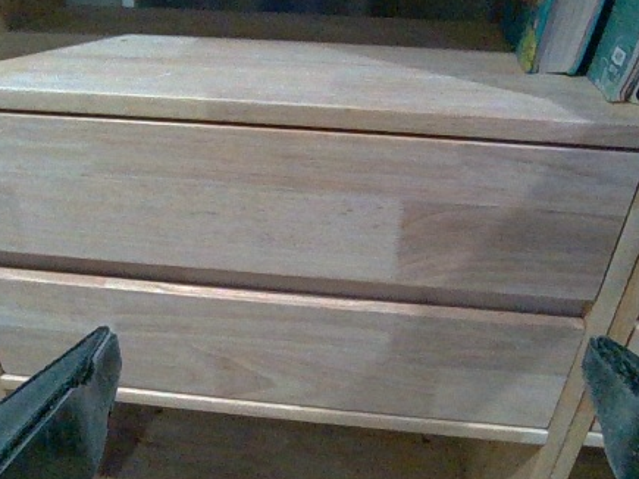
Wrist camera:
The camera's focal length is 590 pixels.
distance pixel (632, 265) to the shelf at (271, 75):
31.7 centimetres
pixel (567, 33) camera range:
46.9 centimetres
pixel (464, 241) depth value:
45.6 centimetres
